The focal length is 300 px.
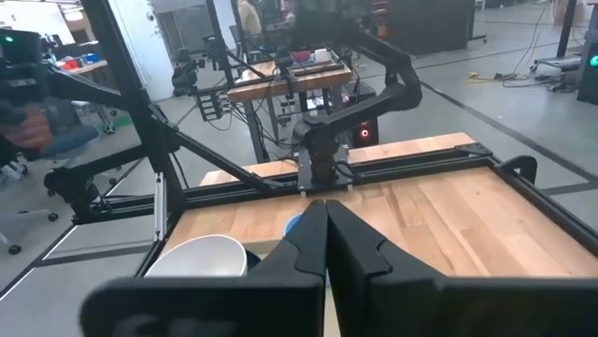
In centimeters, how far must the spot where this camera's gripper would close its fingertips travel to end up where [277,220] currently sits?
54.0

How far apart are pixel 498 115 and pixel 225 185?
310.8cm

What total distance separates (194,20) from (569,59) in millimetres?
4853

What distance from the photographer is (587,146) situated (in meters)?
2.21

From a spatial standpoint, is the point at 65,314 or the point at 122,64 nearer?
the point at 122,64

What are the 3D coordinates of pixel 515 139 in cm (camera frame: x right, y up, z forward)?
(180.8, 22.9, 247.4)

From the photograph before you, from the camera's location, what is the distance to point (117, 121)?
453.3 cm

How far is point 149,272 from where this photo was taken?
1.441 ft

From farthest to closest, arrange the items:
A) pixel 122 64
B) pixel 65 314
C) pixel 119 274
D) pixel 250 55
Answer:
pixel 250 55 > pixel 119 274 > pixel 65 314 > pixel 122 64

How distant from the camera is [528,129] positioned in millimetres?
2592

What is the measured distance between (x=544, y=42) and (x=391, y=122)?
3079mm

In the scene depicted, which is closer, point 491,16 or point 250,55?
point 250,55

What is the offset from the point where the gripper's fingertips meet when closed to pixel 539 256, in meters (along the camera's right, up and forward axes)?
(0.347, -0.112, 0.330)

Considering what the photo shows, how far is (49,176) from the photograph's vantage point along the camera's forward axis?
2.280 ft

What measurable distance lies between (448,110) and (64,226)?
3867mm

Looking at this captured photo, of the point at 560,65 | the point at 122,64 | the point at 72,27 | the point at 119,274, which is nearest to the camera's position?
the point at 122,64

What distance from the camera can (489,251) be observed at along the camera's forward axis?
0.47 meters

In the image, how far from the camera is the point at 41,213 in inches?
109.91

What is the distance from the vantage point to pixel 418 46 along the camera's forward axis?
5.27 m

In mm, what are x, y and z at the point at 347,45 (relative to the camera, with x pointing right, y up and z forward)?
(99, 241, 595)

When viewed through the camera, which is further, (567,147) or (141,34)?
(141,34)

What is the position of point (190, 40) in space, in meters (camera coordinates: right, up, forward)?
(-1.624, 1.922, 4.554)

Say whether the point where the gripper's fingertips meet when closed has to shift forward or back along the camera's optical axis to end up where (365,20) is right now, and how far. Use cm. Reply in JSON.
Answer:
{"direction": "forward", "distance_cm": 40.3}

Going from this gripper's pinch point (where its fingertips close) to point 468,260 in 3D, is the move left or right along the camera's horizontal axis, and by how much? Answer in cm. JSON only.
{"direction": "right", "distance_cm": 25.1}

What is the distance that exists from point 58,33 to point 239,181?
4917mm

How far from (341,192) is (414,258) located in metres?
0.63

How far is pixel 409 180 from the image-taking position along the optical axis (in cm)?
68.1
